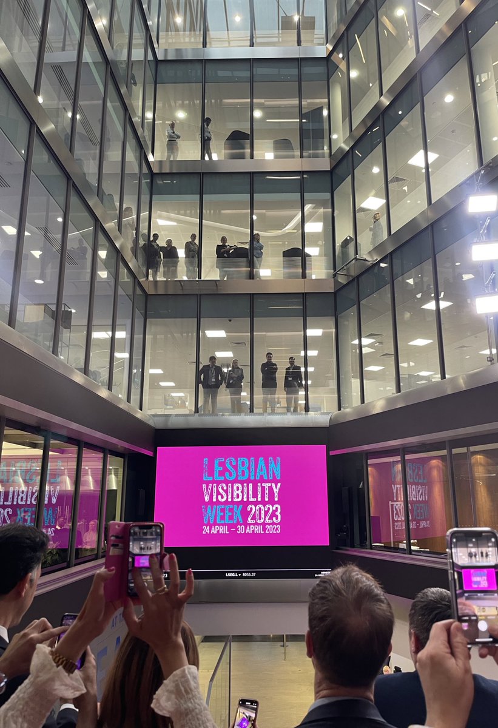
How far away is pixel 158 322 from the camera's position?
13.8 m

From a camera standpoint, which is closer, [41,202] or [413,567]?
[41,202]

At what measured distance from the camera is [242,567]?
11.3 meters

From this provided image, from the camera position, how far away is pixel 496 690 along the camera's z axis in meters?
1.99

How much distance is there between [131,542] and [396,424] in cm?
899

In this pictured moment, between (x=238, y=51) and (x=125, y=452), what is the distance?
12.2 meters

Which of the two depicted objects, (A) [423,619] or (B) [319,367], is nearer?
(A) [423,619]

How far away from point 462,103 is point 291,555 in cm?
954

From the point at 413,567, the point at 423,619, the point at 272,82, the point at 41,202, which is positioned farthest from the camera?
the point at 272,82

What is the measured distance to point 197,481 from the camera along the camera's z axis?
38.2 feet

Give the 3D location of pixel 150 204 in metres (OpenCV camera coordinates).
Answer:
(-2.74, -4.44, 14.34)

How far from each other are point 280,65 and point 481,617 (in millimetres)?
16927

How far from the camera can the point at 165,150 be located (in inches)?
581

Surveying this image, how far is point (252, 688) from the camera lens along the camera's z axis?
13922 mm

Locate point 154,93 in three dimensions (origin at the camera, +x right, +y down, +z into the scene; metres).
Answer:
(-2.73, -7.82, 14.84)

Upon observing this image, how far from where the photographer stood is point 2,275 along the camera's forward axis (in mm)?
6027

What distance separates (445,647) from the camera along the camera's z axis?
1.18m

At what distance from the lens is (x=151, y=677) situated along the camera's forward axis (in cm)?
139

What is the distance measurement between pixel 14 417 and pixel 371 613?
6.02 meters

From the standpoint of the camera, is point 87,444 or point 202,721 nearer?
point 202,721

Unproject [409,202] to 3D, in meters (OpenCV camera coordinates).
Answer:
(3.29, -3.31, 10.54)

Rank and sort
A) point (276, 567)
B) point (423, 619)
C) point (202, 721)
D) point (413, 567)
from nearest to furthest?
1. point (202, 721)
2. point (423, 619)
3. point (413, 567)
4. point (276, 567)

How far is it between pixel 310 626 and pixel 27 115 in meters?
7.23
